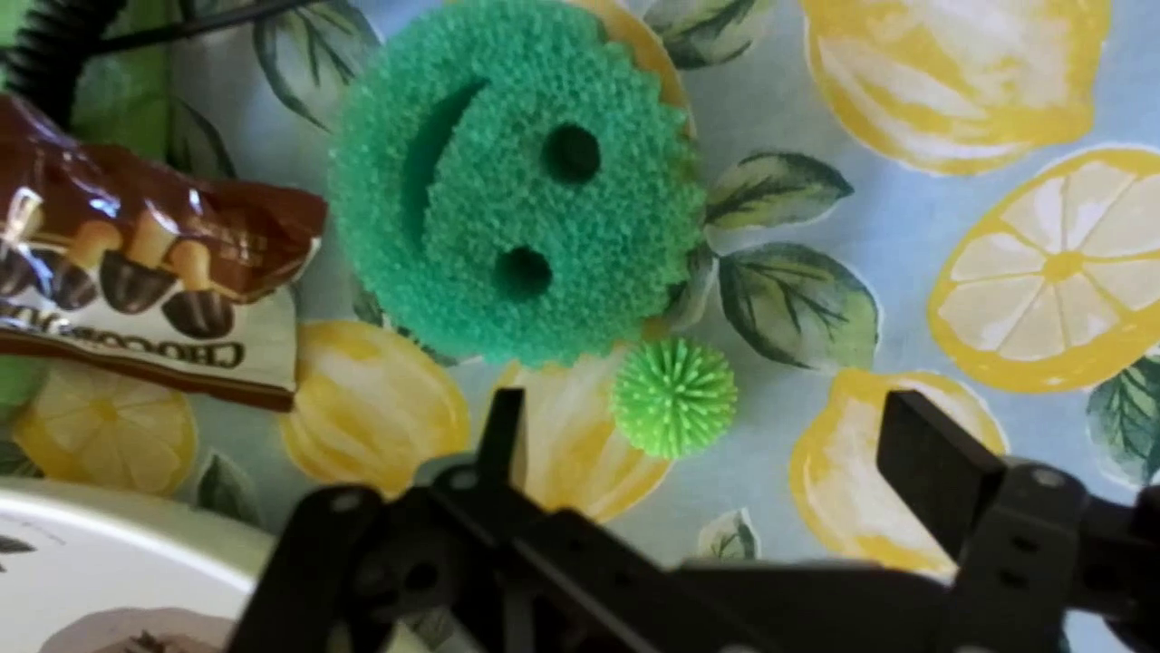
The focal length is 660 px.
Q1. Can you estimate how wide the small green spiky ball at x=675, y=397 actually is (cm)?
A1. 3.7cm

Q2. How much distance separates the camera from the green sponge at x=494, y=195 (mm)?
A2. 171mm

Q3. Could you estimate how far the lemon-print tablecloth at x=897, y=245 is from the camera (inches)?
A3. 7.9in

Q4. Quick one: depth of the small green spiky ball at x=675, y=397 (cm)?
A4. 19.6cm

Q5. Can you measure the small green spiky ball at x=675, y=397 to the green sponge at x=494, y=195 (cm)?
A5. 7.8cm

